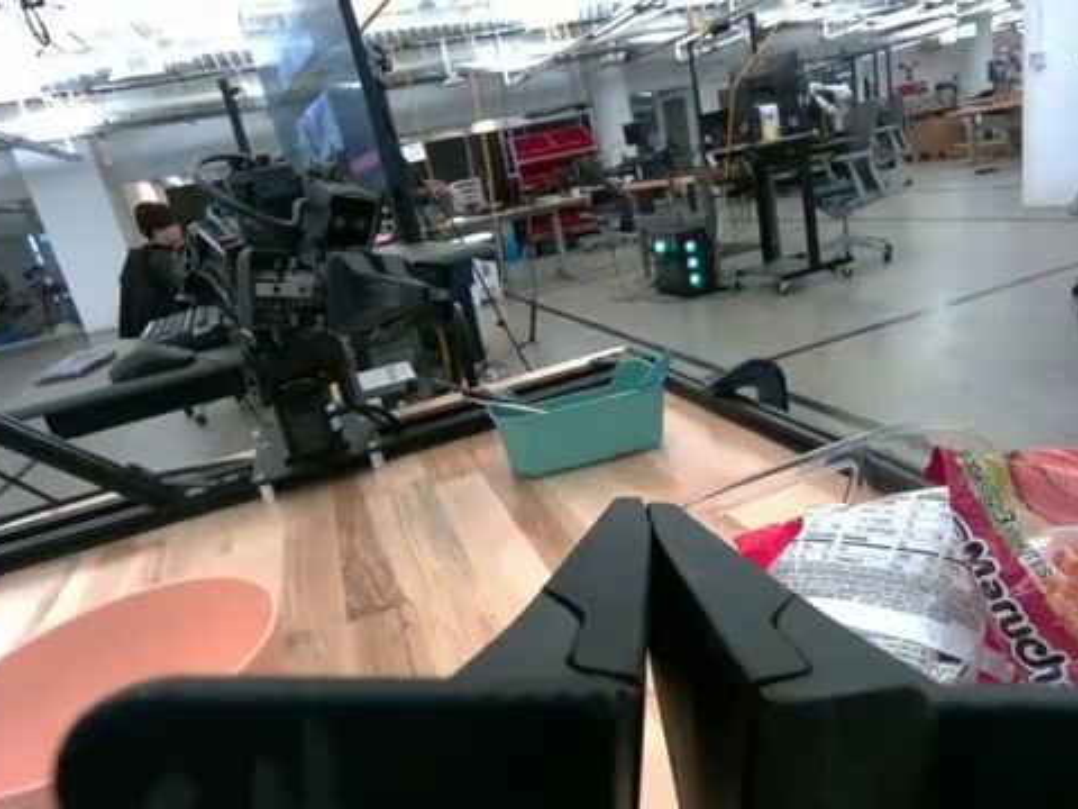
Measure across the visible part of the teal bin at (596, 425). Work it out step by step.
Real span ≈ 14.3 cm
Opposite edges: (506, 451), (664, 394)
Span in the image = √((664 − 506)² + (451 − 394)²) = 168 px
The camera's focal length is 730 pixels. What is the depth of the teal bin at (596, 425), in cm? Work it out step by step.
Depth = focal length × real span / span in the image = 730 × 14.3 / 168 = 62.1 cm
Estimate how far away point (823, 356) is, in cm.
351.6
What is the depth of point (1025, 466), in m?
0.21
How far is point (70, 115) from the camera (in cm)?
457.6
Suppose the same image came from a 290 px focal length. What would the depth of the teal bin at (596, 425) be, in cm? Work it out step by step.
Depth = focal length × real span / span in the image = 290 × 14.3 / 168 = 24.7 cm
